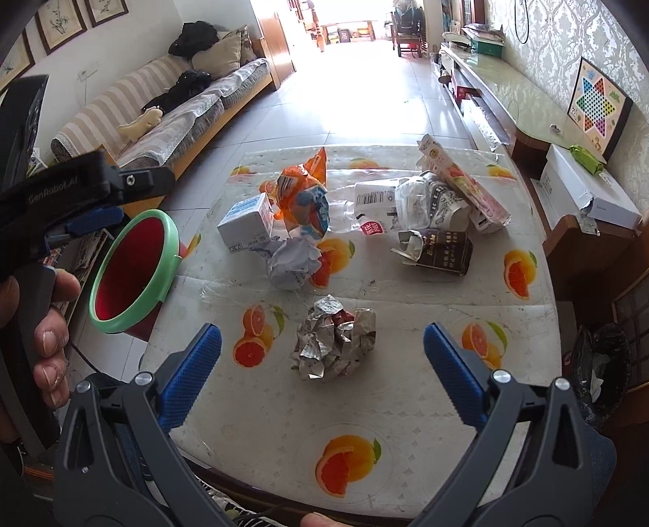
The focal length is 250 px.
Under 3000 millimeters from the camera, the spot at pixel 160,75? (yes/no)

Yes

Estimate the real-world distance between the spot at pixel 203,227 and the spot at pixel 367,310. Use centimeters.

Approximately 31.6 centimeters

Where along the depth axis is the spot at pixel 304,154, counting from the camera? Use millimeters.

Approximately 445 millimeters

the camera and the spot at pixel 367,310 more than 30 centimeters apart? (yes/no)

No

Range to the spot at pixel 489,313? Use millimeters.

Approximately 222 millimeters

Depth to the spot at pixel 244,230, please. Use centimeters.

Approximately 26.4 centimeters

